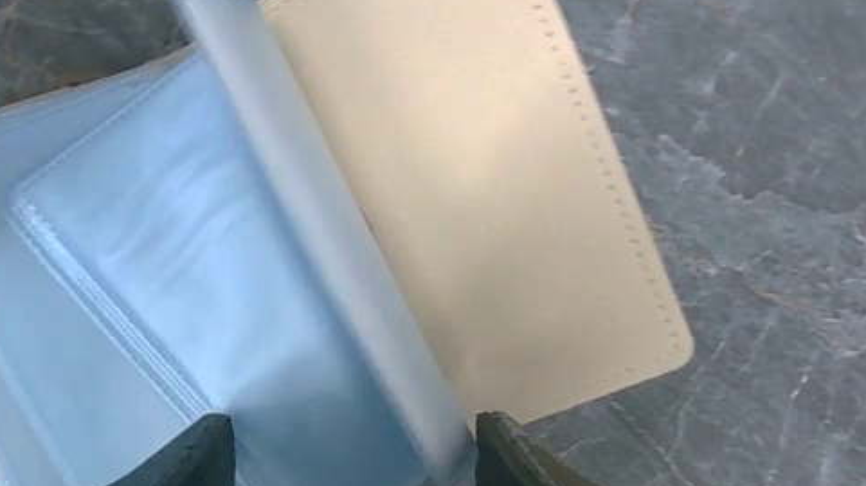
Is the tan cover at <420, 29> right of the gripper or left of it?
(a) left (b) right
b
would 3.7 cm of forward travel leave the gripper short of the tan cover at <420, 29>
(a) No (b) Yes
b
